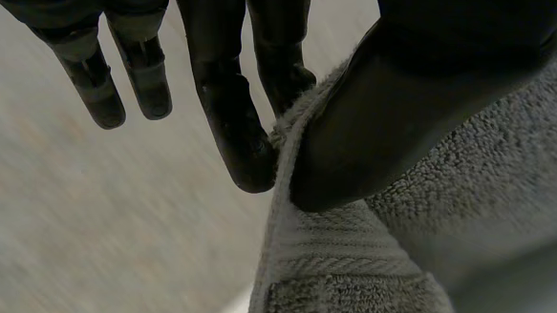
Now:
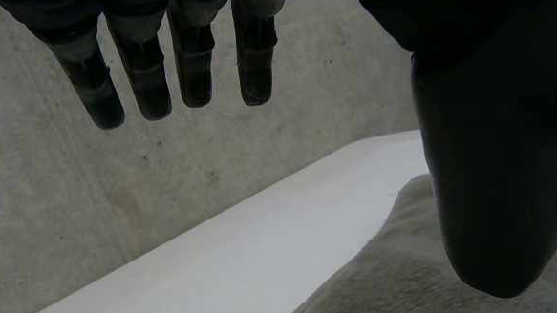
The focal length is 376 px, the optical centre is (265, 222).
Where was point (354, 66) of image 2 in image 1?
out of view
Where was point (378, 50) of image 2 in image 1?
out of view
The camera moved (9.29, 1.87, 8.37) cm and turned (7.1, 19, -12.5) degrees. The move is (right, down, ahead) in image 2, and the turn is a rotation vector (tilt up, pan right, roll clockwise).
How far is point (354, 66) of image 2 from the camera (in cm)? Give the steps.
In image 1: out of view, so can't triangulate
Depth by eye ≈ 98.6 cm
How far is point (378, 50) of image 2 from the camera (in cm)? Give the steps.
In image 1: out of view, so can't triangulate
Depth by eye ≈ 104.1 cm
